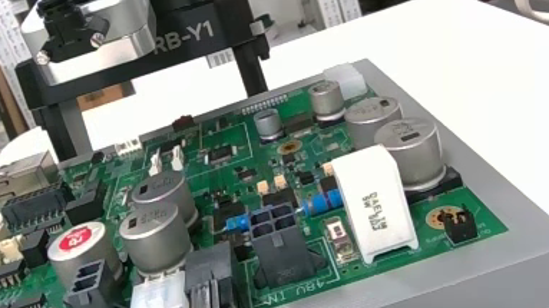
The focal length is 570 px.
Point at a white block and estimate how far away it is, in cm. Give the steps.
Position in the image: (371, 188)
Opposite edges: (359, 150), (390, 251)
Size in the image = √((390 - 359)² + (251 - 150)²) = 106 px
Real size ≈ 2.8 cm
Distance = focal length × real size / size in the image = 570 × 2.8 / 106 = 15.1 cm
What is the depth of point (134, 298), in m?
0.149
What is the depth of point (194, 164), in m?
0.242
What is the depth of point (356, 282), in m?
0.143
